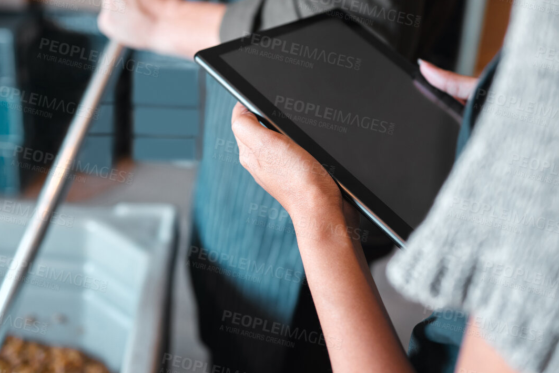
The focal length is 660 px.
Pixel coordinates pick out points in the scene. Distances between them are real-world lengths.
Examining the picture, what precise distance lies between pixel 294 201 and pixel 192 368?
41.7 inches

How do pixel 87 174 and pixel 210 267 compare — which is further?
pixel 87 174

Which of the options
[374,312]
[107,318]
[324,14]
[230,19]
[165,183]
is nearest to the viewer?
[374,312]

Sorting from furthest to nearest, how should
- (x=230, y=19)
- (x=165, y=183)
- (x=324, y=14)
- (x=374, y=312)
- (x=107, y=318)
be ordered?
(x=165, y=183), (x=107, y=318), (x=230, y=19), (x=324, y=14), (x=374, y=312)

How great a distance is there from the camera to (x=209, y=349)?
3.31ft

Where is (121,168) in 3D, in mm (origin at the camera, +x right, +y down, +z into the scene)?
(-521, -59, 2160)

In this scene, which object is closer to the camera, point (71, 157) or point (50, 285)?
point (71, 157)

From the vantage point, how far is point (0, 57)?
172 cm

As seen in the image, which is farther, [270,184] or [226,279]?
[226,279]

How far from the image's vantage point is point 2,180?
1.88m

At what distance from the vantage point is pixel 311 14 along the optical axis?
0.64m

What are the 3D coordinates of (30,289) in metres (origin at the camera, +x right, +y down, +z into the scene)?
(-0.38, 0.16, 1.01)

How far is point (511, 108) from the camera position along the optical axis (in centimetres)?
24

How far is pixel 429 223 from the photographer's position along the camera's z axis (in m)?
0.27

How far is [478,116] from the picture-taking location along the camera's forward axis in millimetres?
421

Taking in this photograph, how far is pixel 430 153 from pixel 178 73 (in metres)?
1.47

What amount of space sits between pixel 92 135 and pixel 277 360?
1337 mm

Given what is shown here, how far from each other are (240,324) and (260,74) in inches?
18.5

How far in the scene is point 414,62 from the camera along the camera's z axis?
68cm

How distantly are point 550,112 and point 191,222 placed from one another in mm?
860

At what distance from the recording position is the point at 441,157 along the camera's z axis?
51cm

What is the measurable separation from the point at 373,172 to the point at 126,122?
1777 millimetres

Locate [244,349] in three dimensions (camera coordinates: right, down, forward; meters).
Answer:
(-0.05, 0.22, 0.90)
